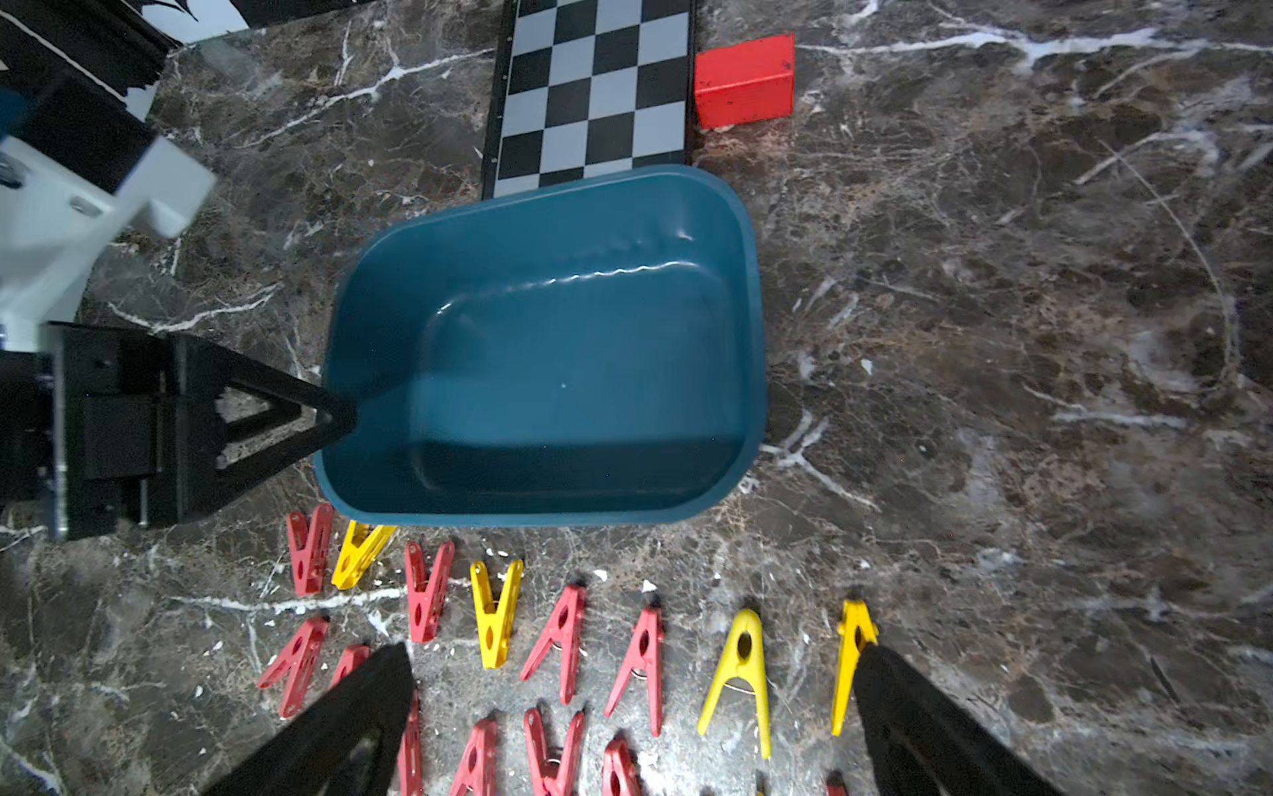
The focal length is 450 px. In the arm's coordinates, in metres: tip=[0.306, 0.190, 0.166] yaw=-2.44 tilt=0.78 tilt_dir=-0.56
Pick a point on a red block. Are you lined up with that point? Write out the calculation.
Red block: pixel (744, 75)
Going straight down, the gripper lands at: (715, 590)
Error right in the image ≈ 0.034 m
Error up in the image ≈ 0.275 m
Image right, in the arm's axes = (cos(yaw), sin(yaw)) = (cos(-2.44), sin(-2.44)) = (-0.764, -0.645)
Image up, in the arm's axes = (-sin(yaw), cos(yaw)) = (0.645, -0.764)
Move = error right × image right + error up × image up = 0.034 × (-0.764, -0.645) + 0.275 × (0.645, -0.764) = (0.151, -0.232) m
New position = tip + move = (0.306, 0.190) + (0.151, -0.232) = (0.457, -0.042) m
Length of the move = √(0.151² + (-0.232)²) = 0.277 m
Lined up (within 0.02 m)? 0.277 ≥ 0.02, so no
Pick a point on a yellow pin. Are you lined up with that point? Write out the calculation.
Yellow pin: pixel (740, 664)
Going straight down, the gripper lands at: (715, 590)
Error right in the image ≈ 0.012 m
Error up in the image ≈ -0.030 m
Image right, in the arm's axes = (cos(yaw), sin(yaw)) = (cos(-2.44), sin(-2.44)) = (-0.764, -0.645)
Image up, in the arm's axes = (-sin(yaw), cos(yaw)) = (0.645, -0.764)
Move = error right × image right + error up × image up = 0.012 × (-0.764, -0.645) + (-0.030) × (0.645, -0.764) = (-0.029, 0.015) m
New position = tip + move = (0.306, 0.190) + (-0.029, 0.015) = (0.277, 0.205) m
Length of the move = √((-0.029)² + 0.015²) = 0.033 m
Lined up (within 0.02 m)? 0.033 ≥ 0.02, so no
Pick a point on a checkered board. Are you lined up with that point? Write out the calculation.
Checkered board: pixel (590, 95)
Going straight down, the gripper lands at: (715, 590)
Error right in the image ≈ -0.064 m
Error up in the image ≈ 0.288 m
Image right, in the arm's axes = (cos(yaw), sin(yaw)) = (cos(-2.44), sin(-2.44)) = (-0.764, -0.645)
Image up, in the arm's axes = (-sin(yaw), cos(yaw)) = (0.645, -0.764)
Move = error right × image right + error up × image up = -0.064 × (-0.764, -0.645) + 0.288 × (0.645, -0.764) = (0.235, -0.179) m
New position = tip + move = (0.306, 0.190) + (0.235, -0.179) = (0.541, 0.011) m
Length of the move = √(0.235² + (-0.179)²) = 0.295 m
Lined up (within 0.02 m)? 0.295 ≥ 0.02, so no
